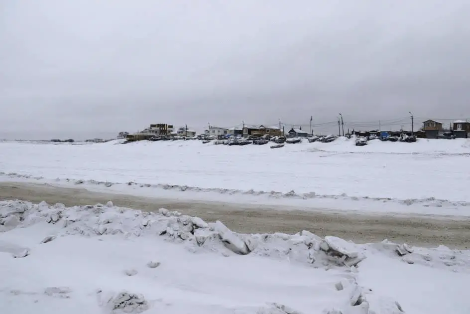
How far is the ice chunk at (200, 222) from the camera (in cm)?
622.3
